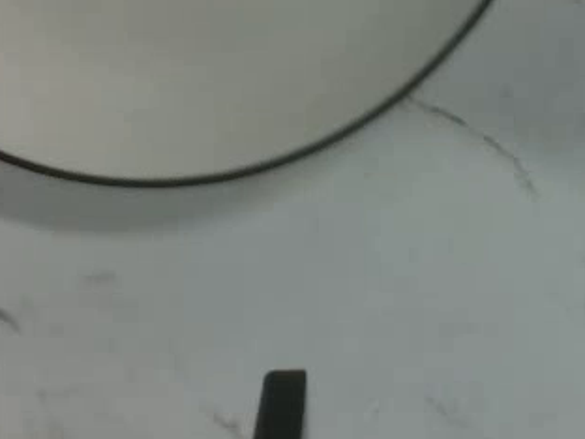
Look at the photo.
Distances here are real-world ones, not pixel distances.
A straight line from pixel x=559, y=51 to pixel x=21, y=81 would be 13 centimetres long.
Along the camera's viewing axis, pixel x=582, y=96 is 27 centimetres out.
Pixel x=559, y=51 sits 27 centimetres from the camera.
